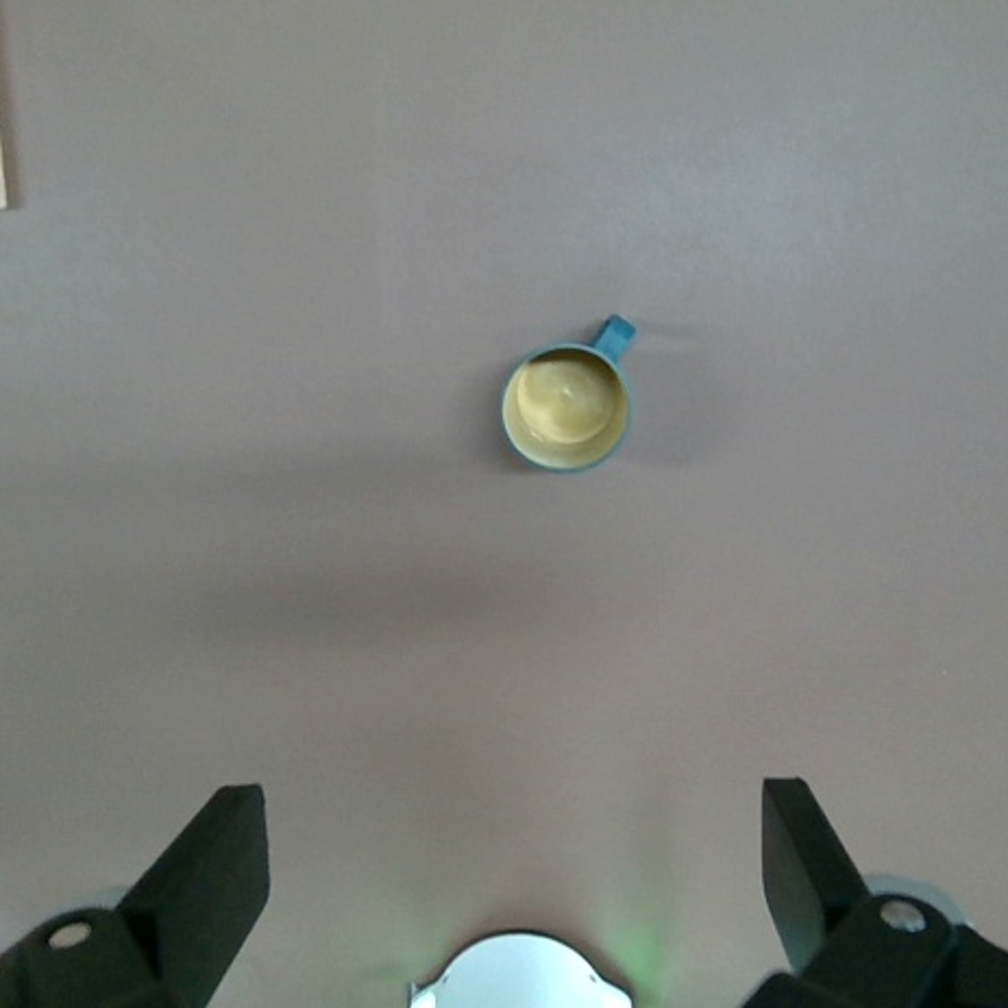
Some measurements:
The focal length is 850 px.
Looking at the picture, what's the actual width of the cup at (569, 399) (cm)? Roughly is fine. 9 centimeters
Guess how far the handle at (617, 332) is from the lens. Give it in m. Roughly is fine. 0.58 meters
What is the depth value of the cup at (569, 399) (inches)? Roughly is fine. 24 inches
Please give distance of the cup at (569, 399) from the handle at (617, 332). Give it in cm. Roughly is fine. 6 centimeters
